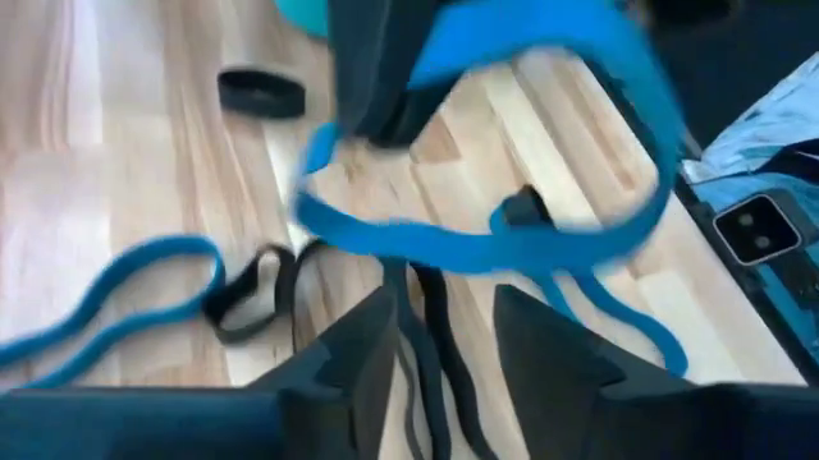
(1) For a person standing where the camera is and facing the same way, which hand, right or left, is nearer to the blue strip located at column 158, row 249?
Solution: left
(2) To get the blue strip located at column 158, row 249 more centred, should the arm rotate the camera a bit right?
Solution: no
